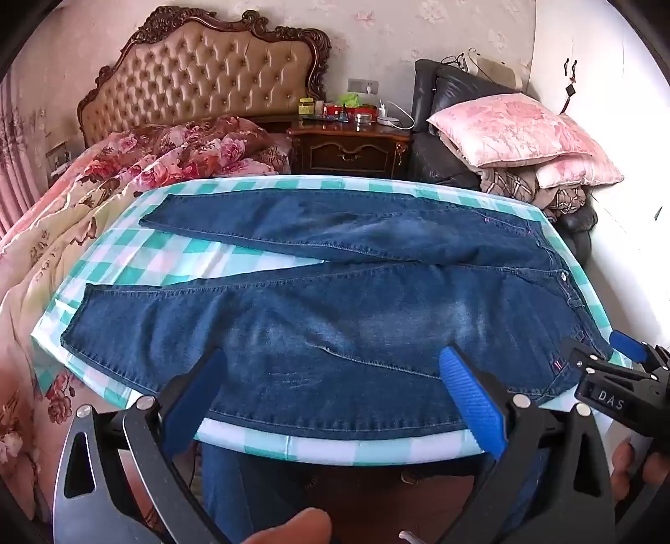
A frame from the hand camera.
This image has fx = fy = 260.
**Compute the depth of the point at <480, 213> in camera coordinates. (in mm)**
The point at <480, 213> sits about 484 mm away.

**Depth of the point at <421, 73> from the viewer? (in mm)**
The camera is 959 mm from the point at <421, 73>.

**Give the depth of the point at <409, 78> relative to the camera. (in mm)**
Roughly 1110 mm from the viewpoint.

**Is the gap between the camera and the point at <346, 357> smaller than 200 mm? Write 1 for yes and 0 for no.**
0

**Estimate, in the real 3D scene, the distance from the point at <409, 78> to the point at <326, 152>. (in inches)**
approx 29.2 in

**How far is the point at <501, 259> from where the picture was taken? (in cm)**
Looks like 35.9 cm.

